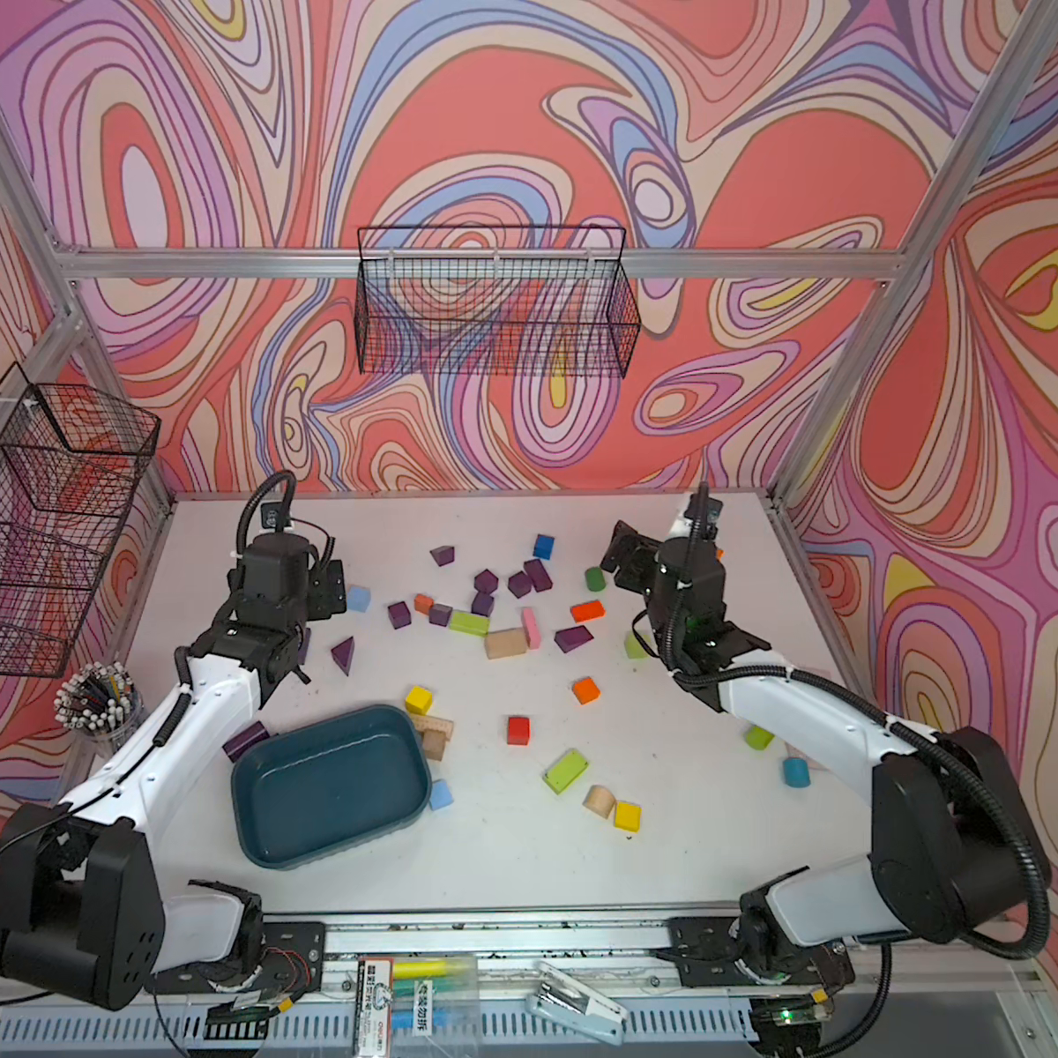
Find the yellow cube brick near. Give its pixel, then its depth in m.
(628, 817), 0.853 m
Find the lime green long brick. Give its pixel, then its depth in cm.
(477, 625), 103.9 cm
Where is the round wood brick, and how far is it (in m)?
(599, 799), 0.861 m
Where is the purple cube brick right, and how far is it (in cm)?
(540, 577), 109.6 cm
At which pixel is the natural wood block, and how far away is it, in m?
(502, 644), 1.017 m
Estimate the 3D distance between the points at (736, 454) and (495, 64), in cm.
76.8
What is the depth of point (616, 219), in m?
0.893
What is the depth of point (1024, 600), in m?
0.739
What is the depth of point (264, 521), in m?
0.735
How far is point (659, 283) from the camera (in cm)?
96.8
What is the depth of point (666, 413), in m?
1.137
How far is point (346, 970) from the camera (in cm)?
74.3
